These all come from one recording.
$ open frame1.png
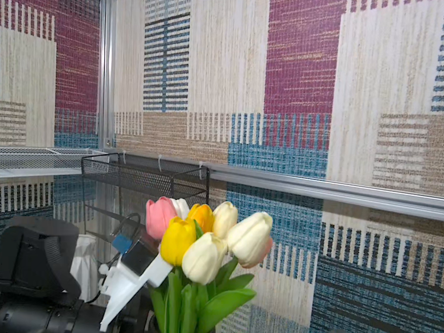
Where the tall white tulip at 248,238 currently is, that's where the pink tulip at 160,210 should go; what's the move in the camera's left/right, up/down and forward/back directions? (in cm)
right 8.2, down 1.5, back 6.2
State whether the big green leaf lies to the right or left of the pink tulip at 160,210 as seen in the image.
right
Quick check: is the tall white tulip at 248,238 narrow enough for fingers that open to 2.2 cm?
no
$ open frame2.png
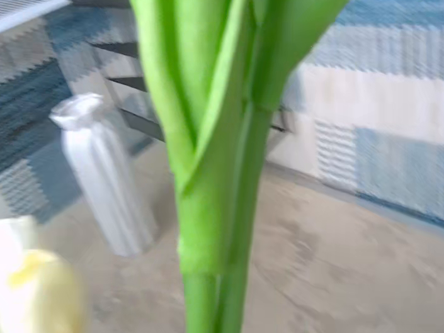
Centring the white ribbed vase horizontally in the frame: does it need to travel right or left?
right
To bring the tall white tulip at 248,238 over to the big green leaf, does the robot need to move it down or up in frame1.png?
down
